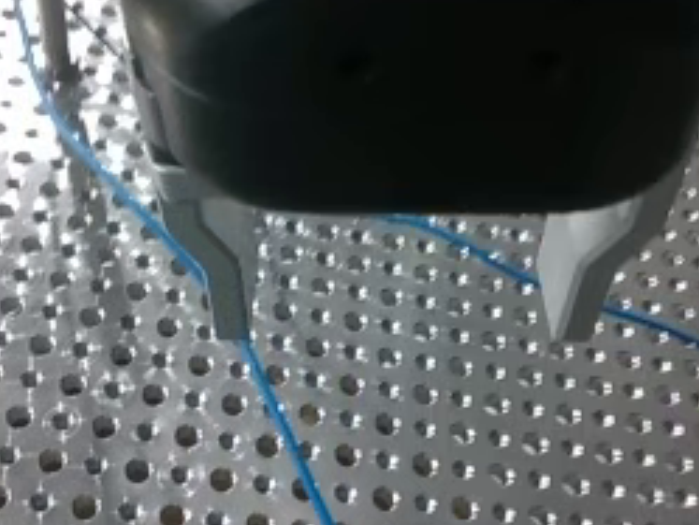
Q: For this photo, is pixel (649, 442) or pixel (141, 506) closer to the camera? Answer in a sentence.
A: Checking pixel (649, 442) against pixel (141, 506), the one with less depth is pixel (141, 506).
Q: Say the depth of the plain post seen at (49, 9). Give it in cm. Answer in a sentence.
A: The estimated depth of the plain post seen at (49, 9) from the camera is 36 cm.
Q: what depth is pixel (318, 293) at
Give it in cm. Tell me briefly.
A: Pixel (318, 293) lies at roughly 34 cm from the camera.
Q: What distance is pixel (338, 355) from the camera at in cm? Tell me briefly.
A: Pixel (338, 355) is at a depth of 32 cm.
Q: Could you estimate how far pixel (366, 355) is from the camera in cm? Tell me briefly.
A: Pixel (366, 355) appears at a camera distance of 33 cm.
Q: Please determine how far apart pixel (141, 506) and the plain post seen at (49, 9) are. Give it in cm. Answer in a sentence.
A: The vector from pixel (141, 506) to the plain post seen at (49, 9) has a length of 21 cm.
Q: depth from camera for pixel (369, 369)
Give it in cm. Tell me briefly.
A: The image puts pixel (369, 369) at a depth of 32 cm.
